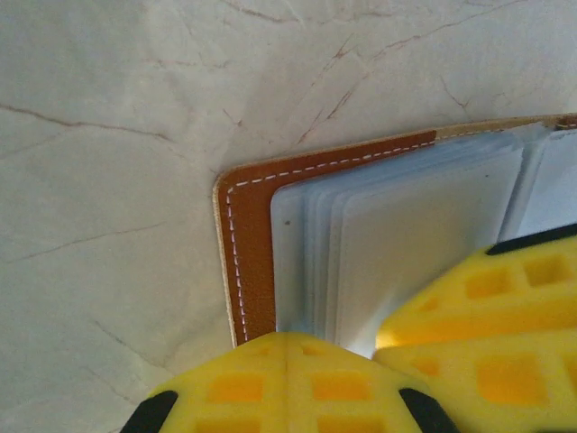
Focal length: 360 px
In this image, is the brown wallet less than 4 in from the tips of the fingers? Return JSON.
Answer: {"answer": true}
